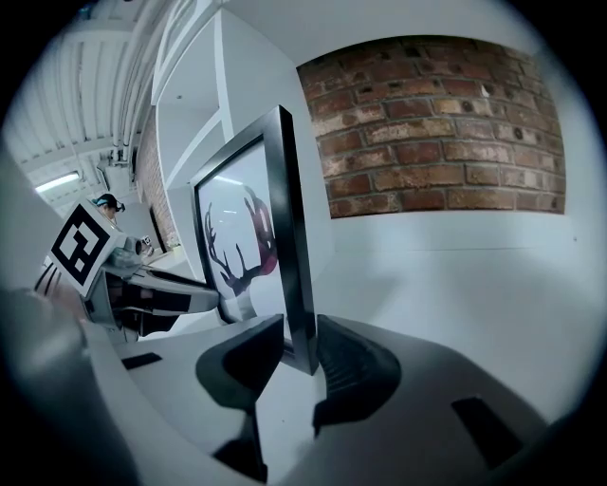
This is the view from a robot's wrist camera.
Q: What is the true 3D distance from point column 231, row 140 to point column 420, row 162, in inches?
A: I get 15.4 in.
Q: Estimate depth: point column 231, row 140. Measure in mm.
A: I'd estimate 102 mm.
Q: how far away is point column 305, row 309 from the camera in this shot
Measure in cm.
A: Point column 305, row 309 sits about 9.9 cm away.
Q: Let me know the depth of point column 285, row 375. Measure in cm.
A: Estimated at 10.4 cm.
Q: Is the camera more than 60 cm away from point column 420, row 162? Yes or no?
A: no
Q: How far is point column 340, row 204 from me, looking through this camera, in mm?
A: 389 mm.
